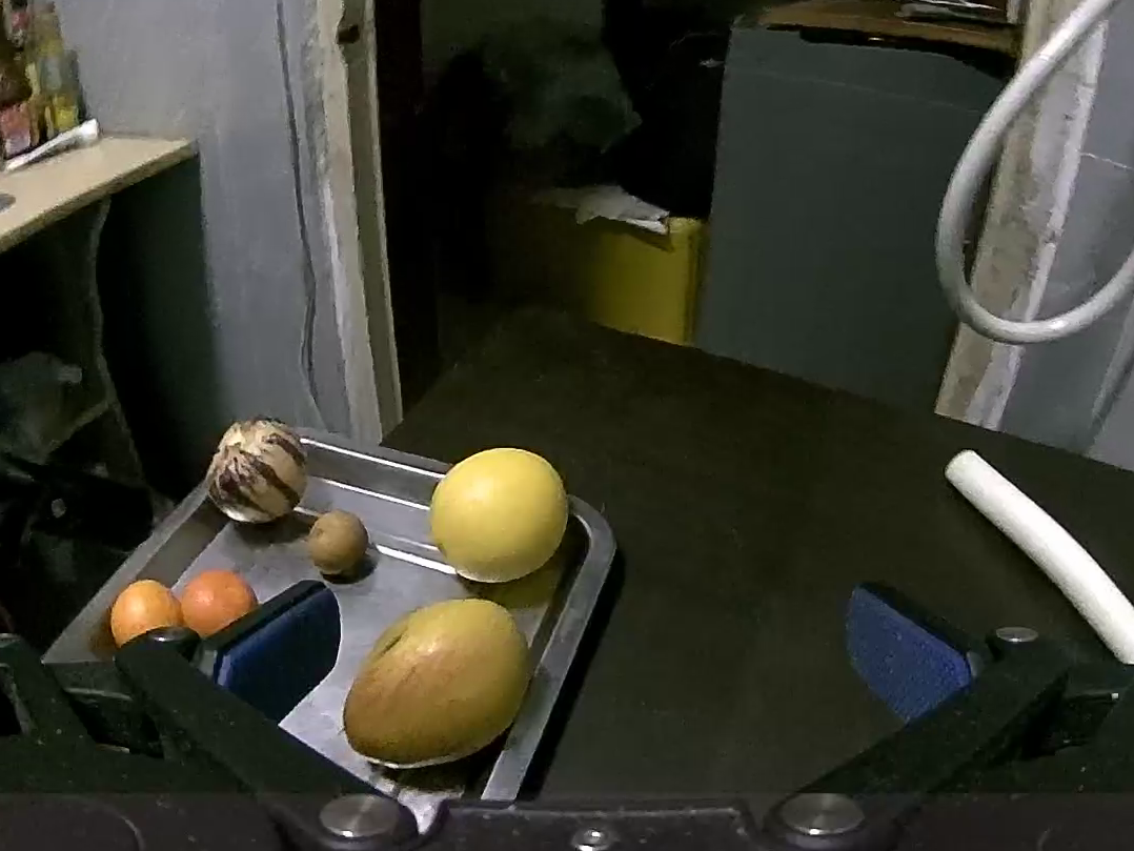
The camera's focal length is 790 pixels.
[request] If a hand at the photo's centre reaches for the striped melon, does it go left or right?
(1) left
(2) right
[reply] (1)
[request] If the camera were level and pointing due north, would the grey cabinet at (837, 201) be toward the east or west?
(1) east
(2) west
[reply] (1)
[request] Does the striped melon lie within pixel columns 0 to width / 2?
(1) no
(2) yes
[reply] (2)
